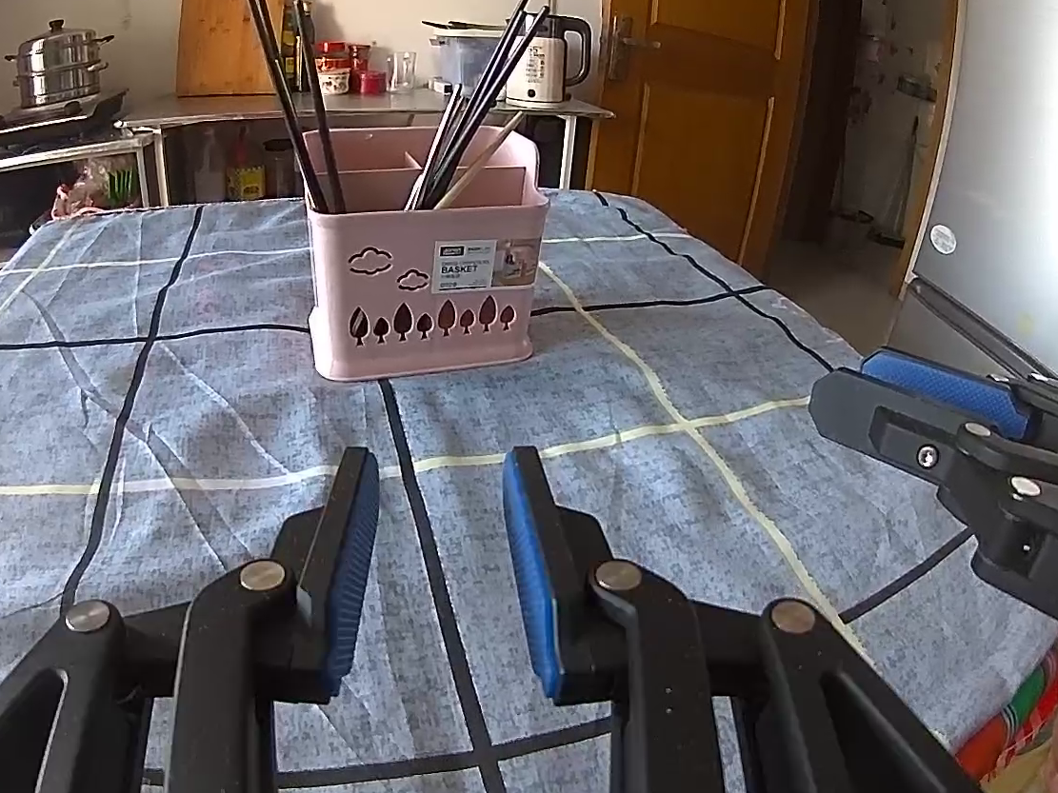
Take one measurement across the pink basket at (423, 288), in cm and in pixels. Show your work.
Real span ≈ 14.1 cm
Edge pixels: (312, 255), (539, 251)
Span in the image = √((539 − 312)² + (255 − 251)²) = 227 px
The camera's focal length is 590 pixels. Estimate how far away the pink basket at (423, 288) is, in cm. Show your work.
Depth = focal length × real span ÷ span in the image = 590 × 14.1 ÷ 227 = 36.6 cm
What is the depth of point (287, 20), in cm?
149.3
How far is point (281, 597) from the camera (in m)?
0.074
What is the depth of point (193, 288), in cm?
45.2
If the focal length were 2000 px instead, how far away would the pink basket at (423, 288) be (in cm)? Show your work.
Depth = focal length × real span ÷ span in the image = 2000 × 14.1 ÷ 227 = 124.2 cm
